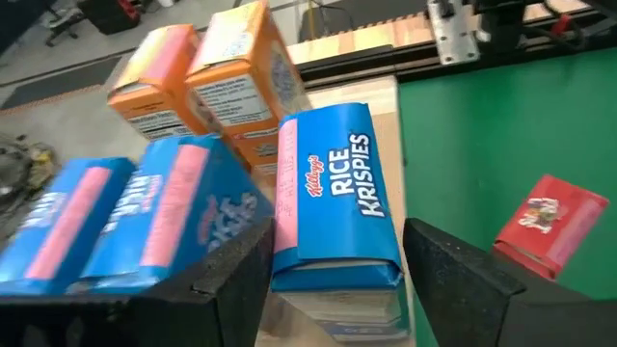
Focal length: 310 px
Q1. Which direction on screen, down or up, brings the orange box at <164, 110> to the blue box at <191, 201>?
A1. Down

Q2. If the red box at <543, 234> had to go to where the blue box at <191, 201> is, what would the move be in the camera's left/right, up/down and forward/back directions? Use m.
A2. Left 0.204 m; up 0.029 m; back 0.080 m

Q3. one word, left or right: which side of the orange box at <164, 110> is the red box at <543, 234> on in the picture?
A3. Right

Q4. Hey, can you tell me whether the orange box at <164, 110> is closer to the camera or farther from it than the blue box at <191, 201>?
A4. Farther

